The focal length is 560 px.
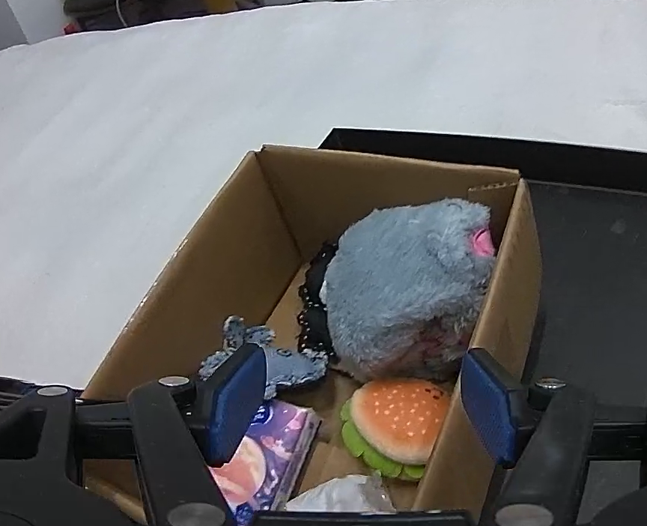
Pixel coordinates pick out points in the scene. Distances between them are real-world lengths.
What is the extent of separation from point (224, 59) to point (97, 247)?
297 mm

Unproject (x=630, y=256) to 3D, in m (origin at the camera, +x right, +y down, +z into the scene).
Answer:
(0.167, -0.001, 0.273)

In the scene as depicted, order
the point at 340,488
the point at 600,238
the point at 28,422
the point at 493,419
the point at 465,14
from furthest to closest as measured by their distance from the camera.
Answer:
the point at 465,14 > the point at 600,238 > the point at 340,488 > the point at 493,419 > the point at 28,422

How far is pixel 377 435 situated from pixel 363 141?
0.224 m

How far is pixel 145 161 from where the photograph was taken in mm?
503

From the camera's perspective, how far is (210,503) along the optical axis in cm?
6.7

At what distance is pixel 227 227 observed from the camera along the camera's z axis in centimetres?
26.8

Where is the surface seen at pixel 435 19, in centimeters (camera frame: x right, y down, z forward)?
(11.7, -25.7, 54.3)

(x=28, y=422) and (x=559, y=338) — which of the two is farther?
(x=559, y=338)

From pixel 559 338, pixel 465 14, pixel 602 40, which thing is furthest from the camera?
pixel 465 14

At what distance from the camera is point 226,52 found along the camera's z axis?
627mm

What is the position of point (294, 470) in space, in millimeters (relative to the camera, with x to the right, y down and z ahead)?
(-13, 90, 232)

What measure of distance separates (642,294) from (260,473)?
207 mm

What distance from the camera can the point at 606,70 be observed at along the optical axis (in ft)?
1.332

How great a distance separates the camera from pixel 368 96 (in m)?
0.472

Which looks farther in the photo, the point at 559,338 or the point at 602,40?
the point at 602,40

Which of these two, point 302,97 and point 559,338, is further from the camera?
point 302,97

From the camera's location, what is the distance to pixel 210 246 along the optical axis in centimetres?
26.1

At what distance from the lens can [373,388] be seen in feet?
0.774

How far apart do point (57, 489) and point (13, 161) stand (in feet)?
2.194

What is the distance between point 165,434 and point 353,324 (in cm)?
14.3

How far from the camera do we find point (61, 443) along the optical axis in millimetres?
81

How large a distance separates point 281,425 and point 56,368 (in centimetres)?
20.3
